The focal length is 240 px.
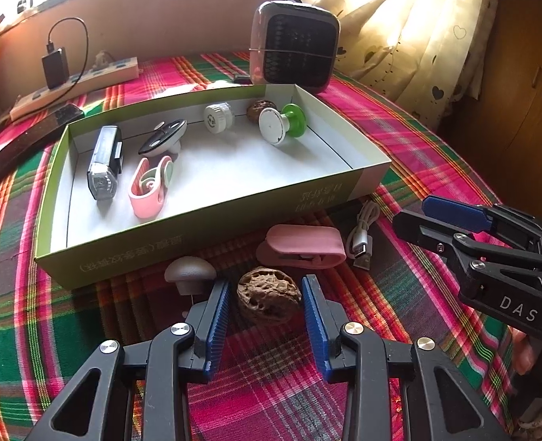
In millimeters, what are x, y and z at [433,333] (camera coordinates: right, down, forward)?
(109, 75, 124)

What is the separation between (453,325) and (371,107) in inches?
13.32

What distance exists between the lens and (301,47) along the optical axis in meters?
0.253

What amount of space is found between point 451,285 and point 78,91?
53.3cm

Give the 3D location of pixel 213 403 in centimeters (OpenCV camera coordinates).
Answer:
(-2.6, 8.5, 8.8)

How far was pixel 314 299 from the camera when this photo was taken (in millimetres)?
96

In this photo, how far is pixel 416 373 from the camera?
53 millimetres

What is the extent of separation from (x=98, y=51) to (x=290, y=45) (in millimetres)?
416

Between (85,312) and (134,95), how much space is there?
283 millimetres

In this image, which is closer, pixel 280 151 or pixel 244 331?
pixel 244 331

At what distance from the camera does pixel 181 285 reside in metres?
0.107

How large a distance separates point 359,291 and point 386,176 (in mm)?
132

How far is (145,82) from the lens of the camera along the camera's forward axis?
29.8 centimetres

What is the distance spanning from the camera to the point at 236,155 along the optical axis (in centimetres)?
19.9

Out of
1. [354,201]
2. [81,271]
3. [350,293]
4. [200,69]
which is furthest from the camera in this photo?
[200,69]

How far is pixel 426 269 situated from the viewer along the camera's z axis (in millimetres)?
157

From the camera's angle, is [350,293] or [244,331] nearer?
[244,331]

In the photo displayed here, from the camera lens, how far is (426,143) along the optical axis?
305mm

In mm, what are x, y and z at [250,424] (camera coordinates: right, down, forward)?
(-9, 95, 84)

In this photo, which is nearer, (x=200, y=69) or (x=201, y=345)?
(x=201, y=345)

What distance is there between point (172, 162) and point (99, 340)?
0.426ft

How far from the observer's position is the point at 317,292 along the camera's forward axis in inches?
3.99

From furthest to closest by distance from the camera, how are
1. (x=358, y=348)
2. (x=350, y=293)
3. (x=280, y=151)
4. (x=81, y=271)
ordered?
(x=280, y=151) → (x=350, y=293) → (x=81, y=271) → (x=358, y=348)
